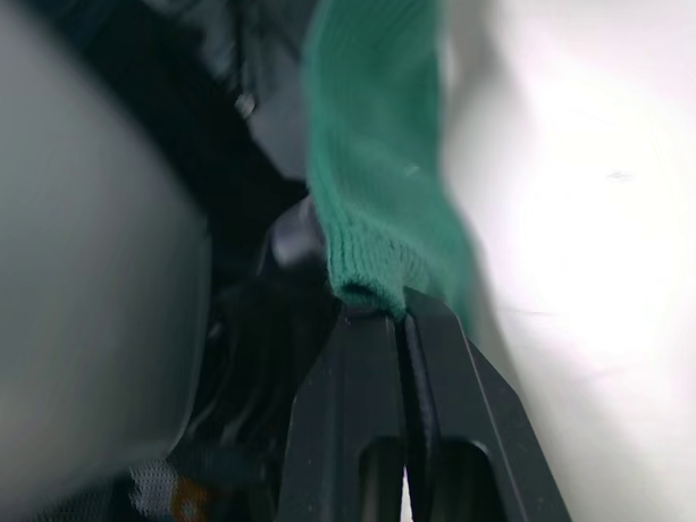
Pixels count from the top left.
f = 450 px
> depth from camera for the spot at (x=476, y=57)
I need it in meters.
0.203 meters.
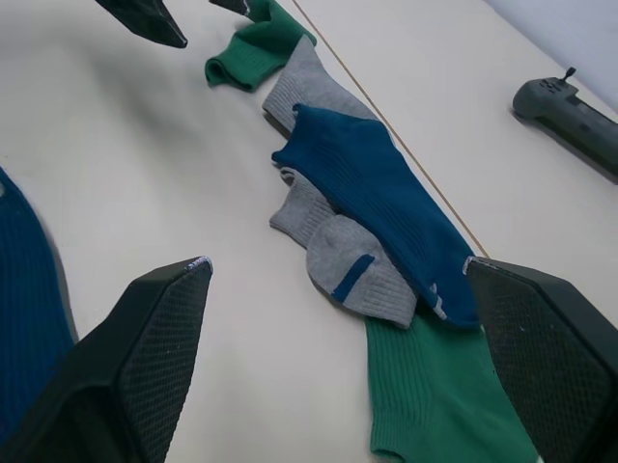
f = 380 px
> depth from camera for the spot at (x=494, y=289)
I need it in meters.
0.087 meters.
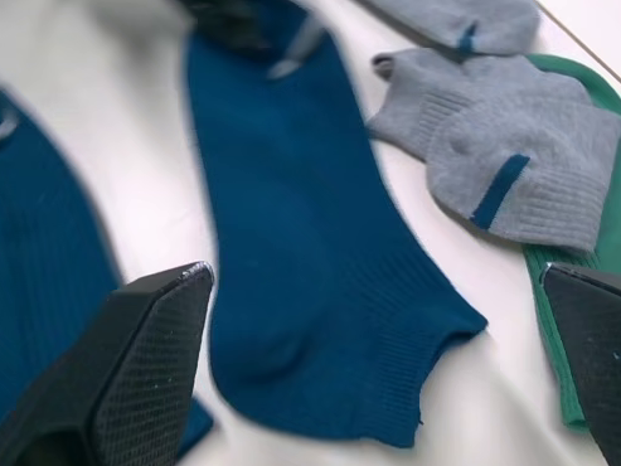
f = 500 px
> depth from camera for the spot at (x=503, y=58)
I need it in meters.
0.252 meters.
